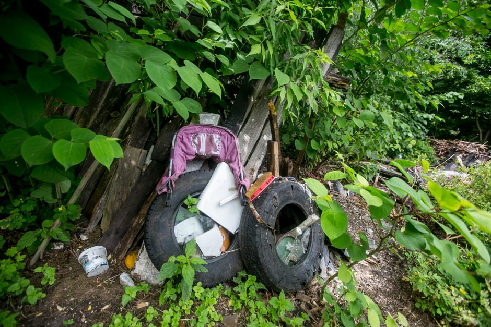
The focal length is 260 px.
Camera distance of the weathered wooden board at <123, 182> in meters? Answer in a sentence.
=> The weathered wooden board at <123, 182> appears at a camera distance of 1.49 m.
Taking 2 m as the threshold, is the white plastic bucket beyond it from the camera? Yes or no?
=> no
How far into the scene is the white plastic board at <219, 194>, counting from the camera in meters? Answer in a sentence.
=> Looking through the camera, the white plastic board at <219, 194> is about 1.36 m away.
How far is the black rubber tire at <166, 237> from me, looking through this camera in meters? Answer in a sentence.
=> Along the camera's viewing axis, the black rubber tire at <166, 237> is 1.26 m out.
